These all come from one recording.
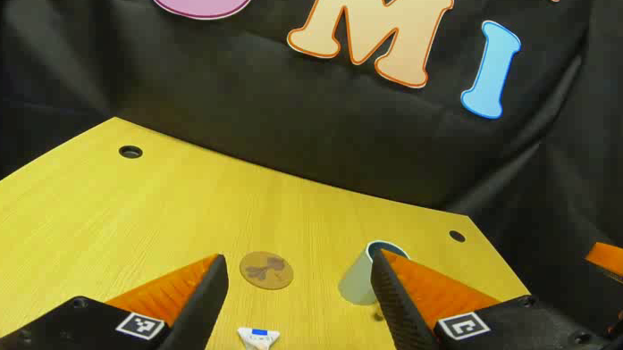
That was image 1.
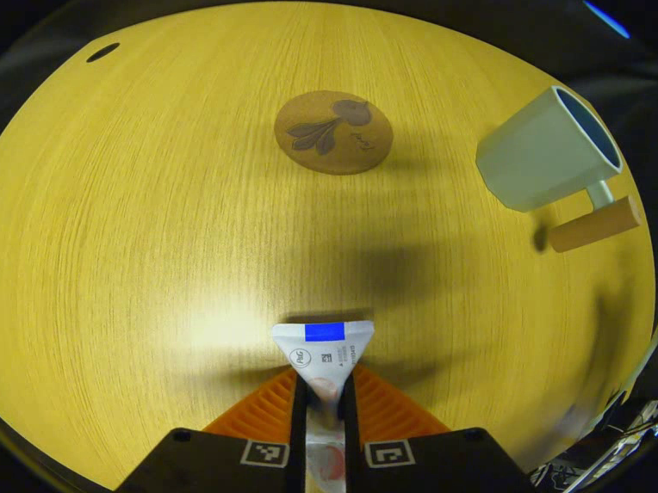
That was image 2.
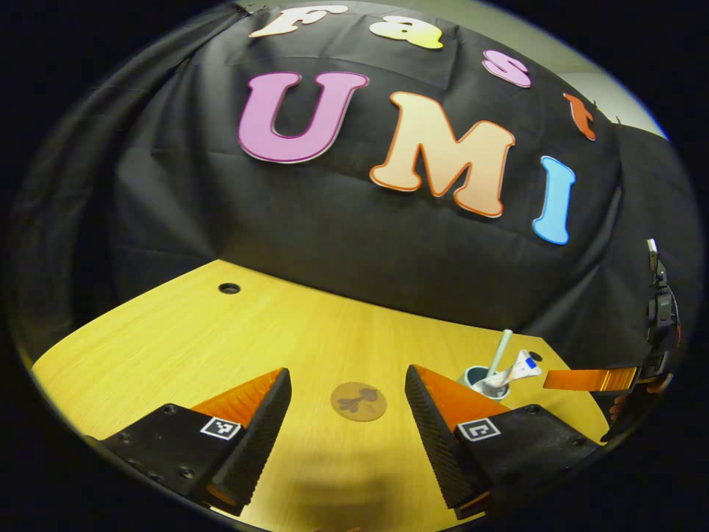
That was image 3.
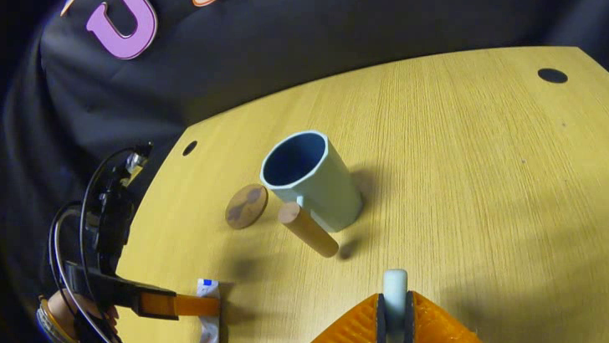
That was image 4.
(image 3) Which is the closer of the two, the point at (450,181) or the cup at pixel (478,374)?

the cup at pixel (478,374)

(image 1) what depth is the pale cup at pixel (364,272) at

37.5 centimetres

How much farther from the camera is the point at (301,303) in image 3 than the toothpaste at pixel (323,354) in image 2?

40.0 centimetres

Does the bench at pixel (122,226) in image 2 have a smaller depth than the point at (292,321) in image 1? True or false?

true

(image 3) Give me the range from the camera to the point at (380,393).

30.9 centimetres

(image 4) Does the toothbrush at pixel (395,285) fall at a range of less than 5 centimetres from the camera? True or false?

false

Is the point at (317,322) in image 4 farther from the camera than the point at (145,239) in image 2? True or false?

true

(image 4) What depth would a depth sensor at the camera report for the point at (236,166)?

49.1 centimetres

